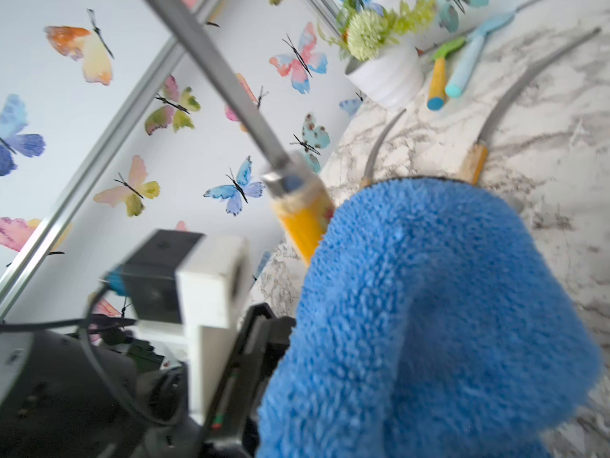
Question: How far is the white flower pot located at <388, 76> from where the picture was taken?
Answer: 500 mm

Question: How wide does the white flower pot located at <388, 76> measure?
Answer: 120 mm

